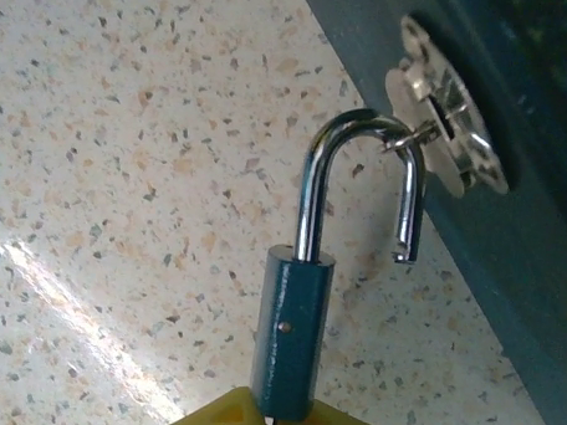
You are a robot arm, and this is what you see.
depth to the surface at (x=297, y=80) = 5 inches
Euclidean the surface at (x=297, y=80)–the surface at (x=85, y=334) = 3 inches
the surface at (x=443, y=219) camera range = 4 inches
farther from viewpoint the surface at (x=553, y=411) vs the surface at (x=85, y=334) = The surface at (x=85, y=334)
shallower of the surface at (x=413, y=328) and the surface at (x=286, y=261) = The surface at (x=286, y=261)
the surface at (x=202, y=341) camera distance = 5 inches
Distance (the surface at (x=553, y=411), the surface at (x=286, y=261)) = 3 inches
